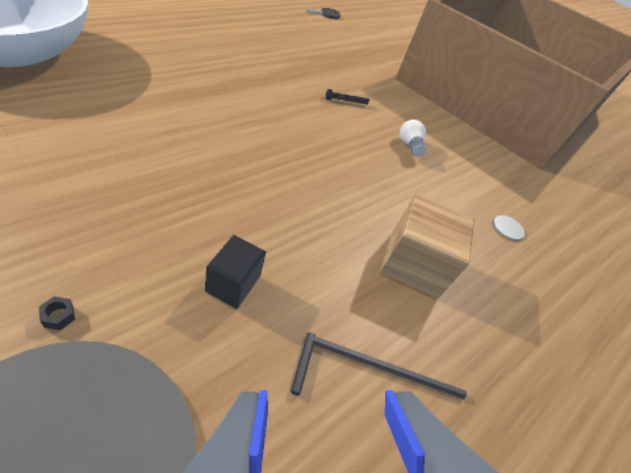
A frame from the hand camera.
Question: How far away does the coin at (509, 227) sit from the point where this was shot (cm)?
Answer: 30.1cm

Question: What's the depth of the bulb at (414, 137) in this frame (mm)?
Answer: 328mm

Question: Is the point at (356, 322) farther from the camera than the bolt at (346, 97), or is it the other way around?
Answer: the bolt at (346, 97)

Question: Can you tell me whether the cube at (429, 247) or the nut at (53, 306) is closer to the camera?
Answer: the nut

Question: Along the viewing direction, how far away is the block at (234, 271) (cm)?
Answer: 19.0cm

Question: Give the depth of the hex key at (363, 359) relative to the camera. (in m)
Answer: 0.201m

